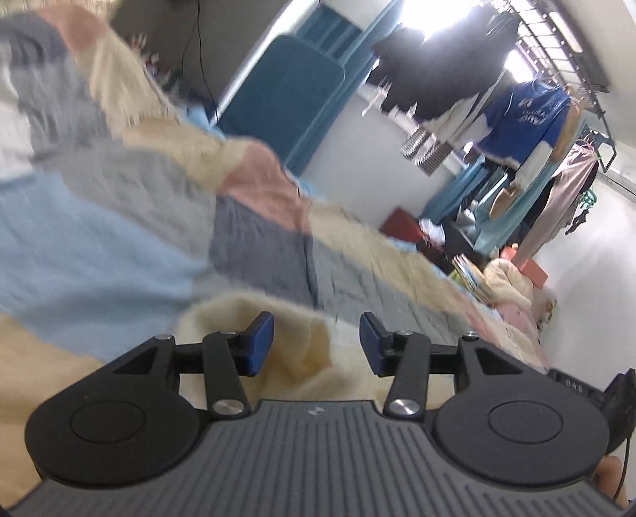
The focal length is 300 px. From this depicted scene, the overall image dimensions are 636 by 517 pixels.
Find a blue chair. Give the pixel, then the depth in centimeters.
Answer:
(278, 100), 112.3 centimeters

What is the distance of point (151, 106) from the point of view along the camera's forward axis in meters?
0.44

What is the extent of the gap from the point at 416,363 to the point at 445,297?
59.8 centimetres

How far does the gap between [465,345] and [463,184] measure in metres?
2.29

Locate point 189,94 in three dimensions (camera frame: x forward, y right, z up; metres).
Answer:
(0.994, -0.519, 0.620)

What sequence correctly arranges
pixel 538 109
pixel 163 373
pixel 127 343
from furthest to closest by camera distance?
1. pixel 538 109
2. pixel 127 343
3. pixel 163 373

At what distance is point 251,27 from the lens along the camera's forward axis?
3.075 ft

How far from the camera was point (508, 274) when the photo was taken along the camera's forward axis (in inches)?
68.29

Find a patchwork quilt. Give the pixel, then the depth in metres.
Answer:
(119, 239), 0.237 metres

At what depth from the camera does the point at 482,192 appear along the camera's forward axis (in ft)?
4.94

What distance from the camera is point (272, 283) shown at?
13.77 inches

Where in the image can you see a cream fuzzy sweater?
(278, 338)

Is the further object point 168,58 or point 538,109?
point 538,109

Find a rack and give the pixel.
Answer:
(575, 65)

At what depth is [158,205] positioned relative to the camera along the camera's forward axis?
31.7 centimetres

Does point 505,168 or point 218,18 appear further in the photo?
point 505,168

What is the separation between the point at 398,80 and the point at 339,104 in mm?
783

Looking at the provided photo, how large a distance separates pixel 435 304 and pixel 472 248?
1458 millimetres

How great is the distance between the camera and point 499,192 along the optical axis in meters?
1.45

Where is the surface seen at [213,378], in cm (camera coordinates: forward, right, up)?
(7.0, -2.8, -3.4)

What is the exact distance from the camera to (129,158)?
337 mm
